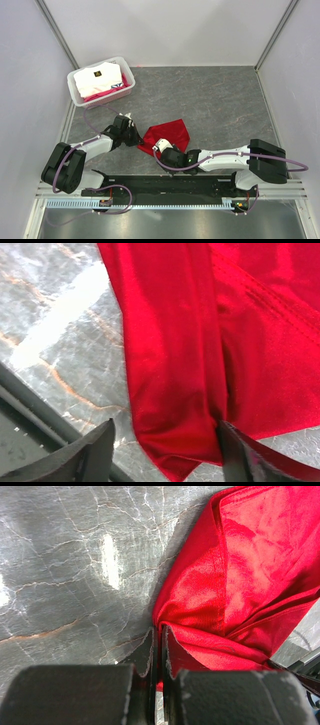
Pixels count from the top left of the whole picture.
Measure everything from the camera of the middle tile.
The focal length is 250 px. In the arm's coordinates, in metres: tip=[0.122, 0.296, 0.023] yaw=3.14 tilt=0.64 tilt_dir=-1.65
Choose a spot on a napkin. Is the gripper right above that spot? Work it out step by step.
Napkin: pixel (251, 336)
Where the gripper would land: (164, 422)
Gap right in the picture ≈ 0.054 m
Gap up in the picture ≈ 0.054 m
Picture right, in the arm's axes = (cos(yaw), sin(yaw)) = (cos(3.14), sin(3.14)) = (-1.000, 0.002)
Picture up, in the arm's axes = (-sin(yaw), cos(yaw)) = (-0.002, -1.000)
Move = gap right × picture right + gap up × picture up = 0.054 × (-1.000, 0.002) + 0.054 × (-0.002, -1.000) = (-0.054, -0.054) m
New position = tip + move = (0.122, 0.296) + (-0.054, -0.054) = (0.068, 0.242) m
Distance to move = √((-0.054)² + (-0.054)²) = 0.076 m
Lined up (within 0.02 m)? 0.076 ≥ 0.02, so no
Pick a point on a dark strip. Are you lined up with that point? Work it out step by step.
Dark strip: pixel (26, 424)
Where the gripper would land: (164, 422)
Gap right in the picture ≈ -0.089 m
Gap up in the picture ≈ 0.000 m
Picture right, in the arm's axes = (cos(yaw), sin(yaw)) = (cos(3.14), sin(3.14)) = (-1.000, 0.002)
Picture up, in the arm's axes = (-sin(yaw), cos(yaw)) = (-0.002, -1.000)
Move = gap right × picture right + gap up × picture up = -0.089 × (-1.000, 0.002) + 0.000 × (-0.002, -1.000) = (0.089, 0.000) m
New position = tip + move = (0.122, 0.296) + (0.089, 0.000) = (0.211, 0.296) m
Distance to move = √(0.089² + 0.000²) = 0.089 m
Lined up (within 0.02 m)? 0.089 ≥ 0.02, so no
